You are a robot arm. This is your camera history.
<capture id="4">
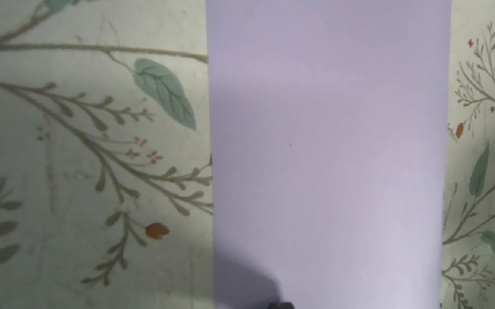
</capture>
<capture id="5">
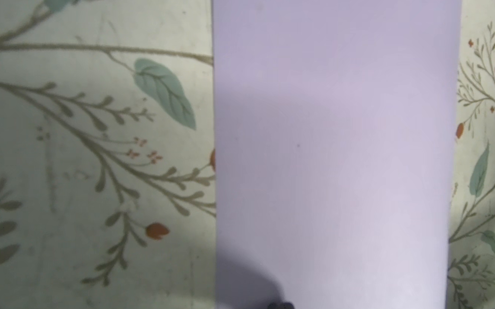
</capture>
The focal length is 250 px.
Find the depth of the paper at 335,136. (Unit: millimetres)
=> Roughly 95 mm.
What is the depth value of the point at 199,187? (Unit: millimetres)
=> That's 86 mm.
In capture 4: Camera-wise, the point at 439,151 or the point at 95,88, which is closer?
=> The point at 95,88 is in front.
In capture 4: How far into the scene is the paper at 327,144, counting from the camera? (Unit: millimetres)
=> Estimated at 98 mm.
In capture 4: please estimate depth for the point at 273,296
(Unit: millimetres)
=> Close to 93 mm.
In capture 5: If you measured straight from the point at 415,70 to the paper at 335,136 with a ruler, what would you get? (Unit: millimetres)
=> That's roughly 53 mm.
